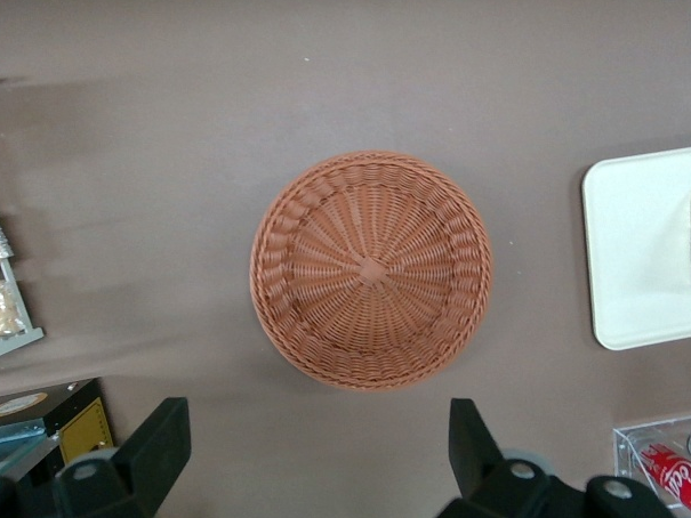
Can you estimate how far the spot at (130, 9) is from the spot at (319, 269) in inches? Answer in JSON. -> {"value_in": 15.4}
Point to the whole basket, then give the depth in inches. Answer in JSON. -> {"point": [370, 269], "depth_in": 22.8}
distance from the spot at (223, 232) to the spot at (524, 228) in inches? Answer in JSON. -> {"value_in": 15.8}
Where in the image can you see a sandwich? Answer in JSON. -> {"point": null}
